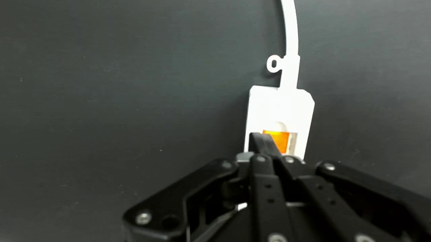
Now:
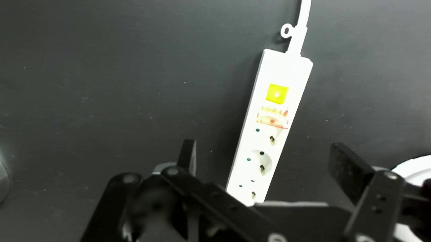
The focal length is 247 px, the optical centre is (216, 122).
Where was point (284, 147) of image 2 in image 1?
hidden
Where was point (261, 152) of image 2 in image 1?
hidden
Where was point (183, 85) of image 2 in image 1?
[171, 144]
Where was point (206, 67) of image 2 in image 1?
[191, 120]
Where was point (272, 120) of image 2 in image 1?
hidden
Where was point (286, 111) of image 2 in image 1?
hidden
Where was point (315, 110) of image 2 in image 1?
[332, 148]
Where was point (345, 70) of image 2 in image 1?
[360, 95]
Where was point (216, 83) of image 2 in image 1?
[207, 136]
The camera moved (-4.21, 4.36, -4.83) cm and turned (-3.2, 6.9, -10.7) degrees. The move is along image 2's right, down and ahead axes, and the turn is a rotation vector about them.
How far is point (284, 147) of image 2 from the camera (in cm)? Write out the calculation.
Match in image 1: hidden, so can't triangulate
Depth ≈ 32.9 cm
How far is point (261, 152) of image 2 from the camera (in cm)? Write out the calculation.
Match in image 1: hidden, so can't triangulate
Depth ≈ 30.5 cm
